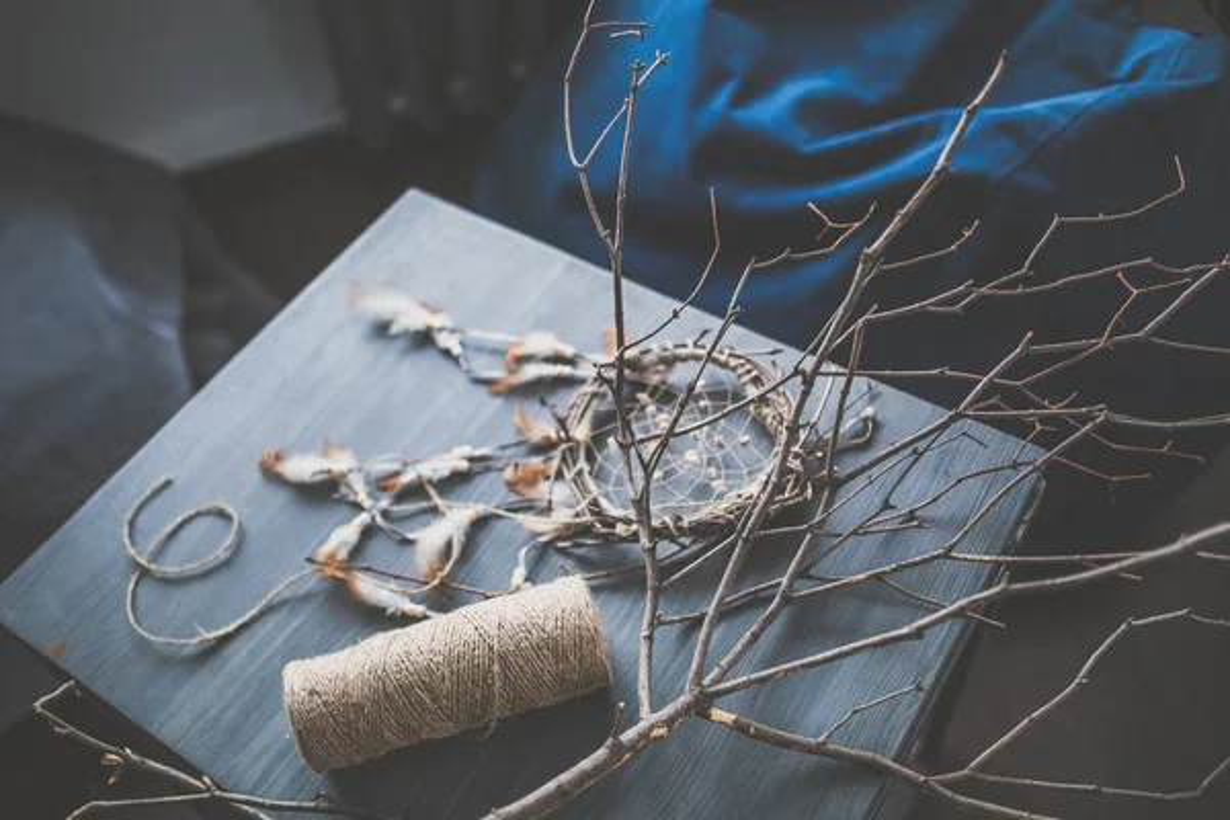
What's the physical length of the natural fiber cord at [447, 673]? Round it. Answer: Somewhere around 6 in.
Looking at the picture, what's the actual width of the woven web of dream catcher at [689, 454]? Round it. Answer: 4 in
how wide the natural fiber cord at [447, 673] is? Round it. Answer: Around 2 in across.
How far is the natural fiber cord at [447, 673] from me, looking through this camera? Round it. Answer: Roughly 36 in.
